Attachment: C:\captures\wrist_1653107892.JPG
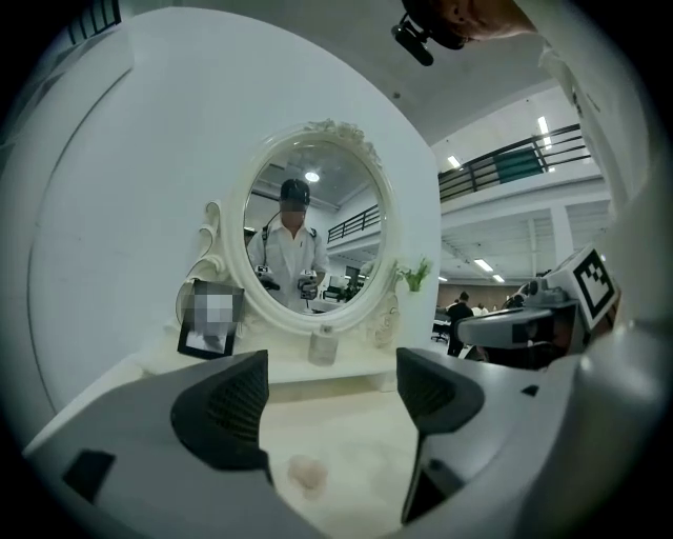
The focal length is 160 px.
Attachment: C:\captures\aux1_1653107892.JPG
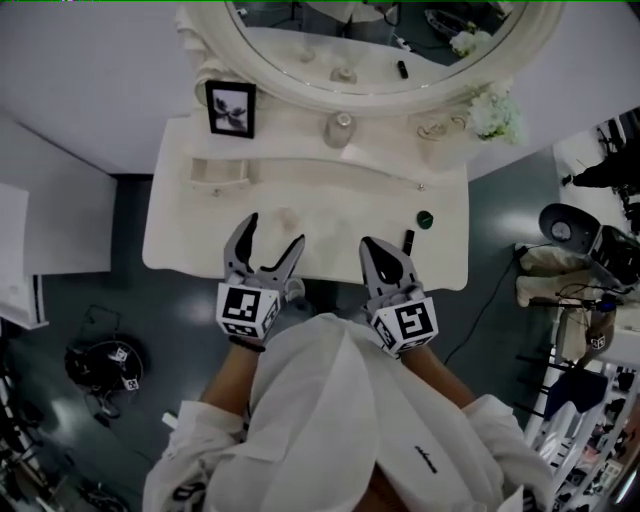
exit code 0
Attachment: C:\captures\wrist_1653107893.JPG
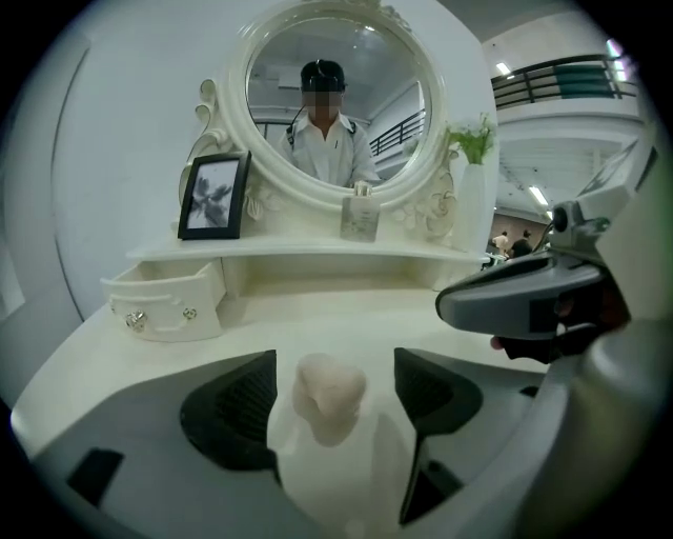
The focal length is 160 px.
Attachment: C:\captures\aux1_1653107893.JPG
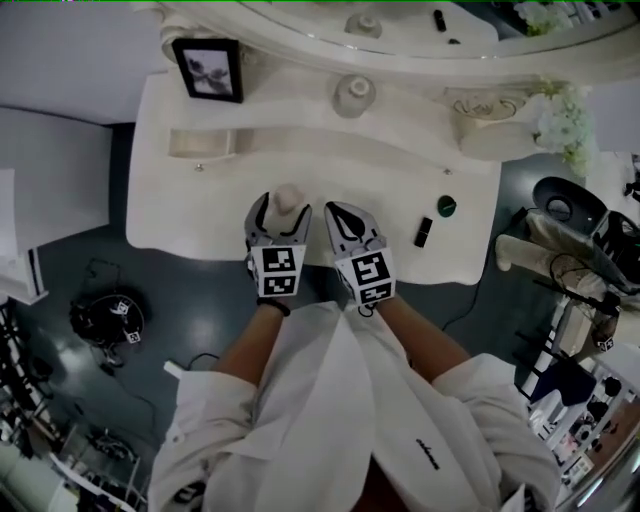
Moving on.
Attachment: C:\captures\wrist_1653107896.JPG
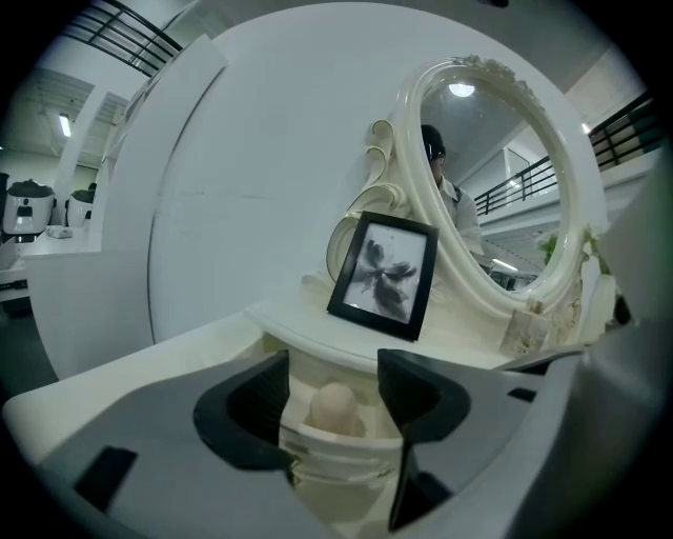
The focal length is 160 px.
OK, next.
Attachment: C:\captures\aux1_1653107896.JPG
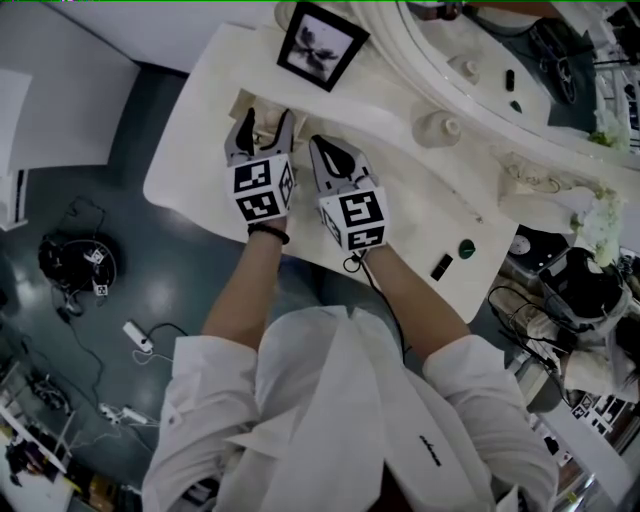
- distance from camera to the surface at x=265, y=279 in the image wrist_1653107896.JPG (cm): 32.9
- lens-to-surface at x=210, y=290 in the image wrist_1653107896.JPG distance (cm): 37.9
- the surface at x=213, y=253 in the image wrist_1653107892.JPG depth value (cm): 30.1
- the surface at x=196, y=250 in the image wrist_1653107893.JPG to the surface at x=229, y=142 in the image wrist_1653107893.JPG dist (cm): 21.0
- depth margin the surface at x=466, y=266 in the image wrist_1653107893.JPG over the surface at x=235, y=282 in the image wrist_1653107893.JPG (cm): 7.3
